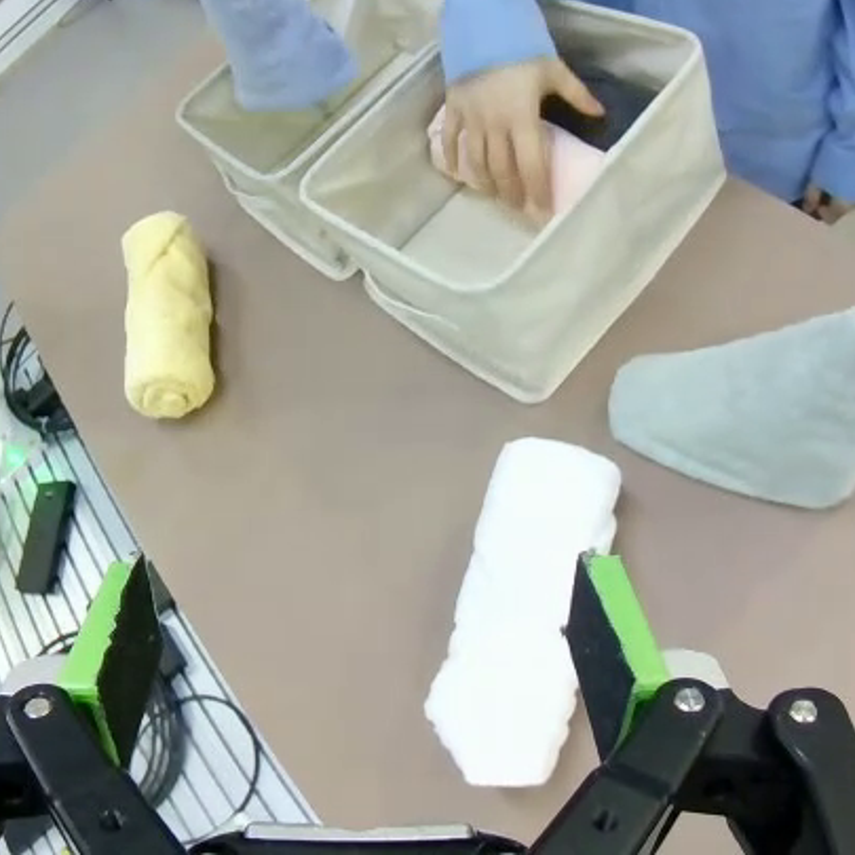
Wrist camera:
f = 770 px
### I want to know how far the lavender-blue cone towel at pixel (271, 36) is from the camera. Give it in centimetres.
Roughly 57.8 cm

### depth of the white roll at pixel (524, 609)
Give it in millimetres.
Roughly 434 mm

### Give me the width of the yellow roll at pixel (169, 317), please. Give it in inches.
Roughly 3.4 in

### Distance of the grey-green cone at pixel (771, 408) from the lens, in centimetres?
Roughly 37.8 cm

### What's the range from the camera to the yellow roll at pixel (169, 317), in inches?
Roughly 27.5 in

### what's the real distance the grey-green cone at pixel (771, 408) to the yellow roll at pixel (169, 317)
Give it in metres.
Roughly 0.516 m

